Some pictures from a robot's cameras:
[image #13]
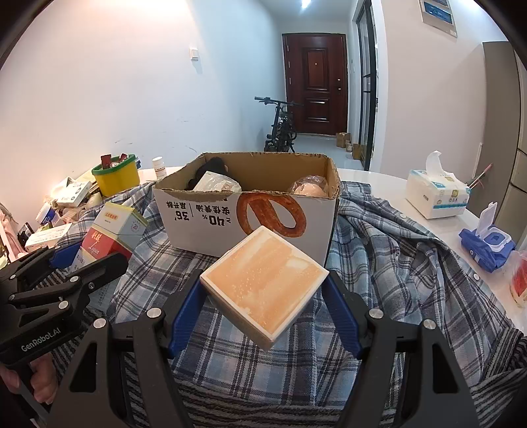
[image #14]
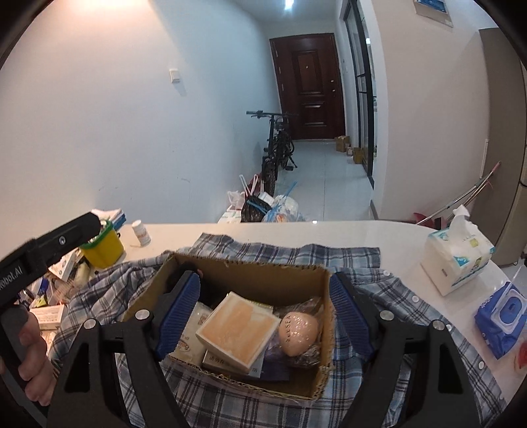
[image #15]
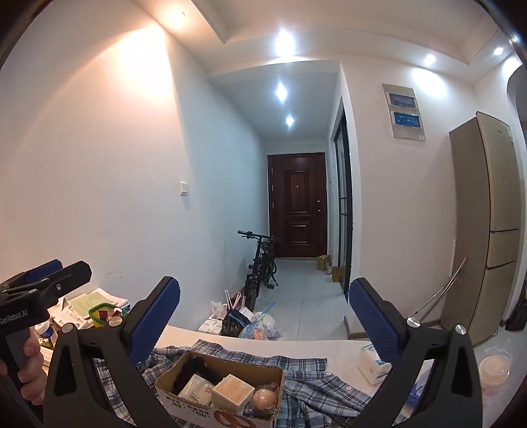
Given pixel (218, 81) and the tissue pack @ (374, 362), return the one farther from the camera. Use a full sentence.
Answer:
Of pixel (218, 81) and the tissue pack @ (374, 362), the one with the larger depth is pixel (218, 81).
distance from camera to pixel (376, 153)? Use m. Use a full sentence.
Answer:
The depth of pixel (376, 153) is 1.273 m.
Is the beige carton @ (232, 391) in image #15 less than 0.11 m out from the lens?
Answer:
No
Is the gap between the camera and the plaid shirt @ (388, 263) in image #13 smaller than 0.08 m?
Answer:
No
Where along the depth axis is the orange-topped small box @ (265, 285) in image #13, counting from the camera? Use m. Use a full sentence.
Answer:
The camera is separated from the orange-topped small box @ (265, 285) in image #13 by 0.097 m.
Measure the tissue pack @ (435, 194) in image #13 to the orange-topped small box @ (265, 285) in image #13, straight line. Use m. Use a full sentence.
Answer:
The tissue pack @ (435, 194) in image #13 and the orange-topped small box @ (265, 285) in image #13 are 0.343 m apart.
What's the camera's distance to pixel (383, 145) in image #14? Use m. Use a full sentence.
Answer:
The scene depth at pixel (383, 145) in image #14 is 1.156 m.
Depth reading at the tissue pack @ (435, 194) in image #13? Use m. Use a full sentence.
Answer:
The tissue pack @ (435, 194) in image #13 sits 0.252 m from the camera.
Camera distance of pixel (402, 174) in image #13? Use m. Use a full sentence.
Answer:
Along the camera's viewing axis, pixel (402, 174) in image #13 is 1.239 m out.
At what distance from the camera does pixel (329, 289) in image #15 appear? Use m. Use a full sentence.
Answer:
The range from the camera to pixel (329, 289) in image #15 is 2.524 m.
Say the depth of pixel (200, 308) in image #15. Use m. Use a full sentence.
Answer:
The camera is separated from pixel (200, 308) in image #15 by 1.523 m.
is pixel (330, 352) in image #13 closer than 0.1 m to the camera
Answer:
No
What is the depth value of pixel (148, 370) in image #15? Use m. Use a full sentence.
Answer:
Pixel (148, 370) in image #15 appears at a camera distance of 0.310 m.
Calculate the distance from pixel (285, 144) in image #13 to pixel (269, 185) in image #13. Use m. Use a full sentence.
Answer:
The estimated distance from pixel (269, 185) in image #13 to pixel (285, 144) in image #13 is 2.250 m.
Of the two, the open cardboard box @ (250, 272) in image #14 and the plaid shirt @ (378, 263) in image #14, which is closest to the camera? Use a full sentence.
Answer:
Depth-wise, of the open cardboard box @ (250, 272) in image #14 and the plaid shirt @ (378, 263) in image #14, the nearer is the open cardboard box.
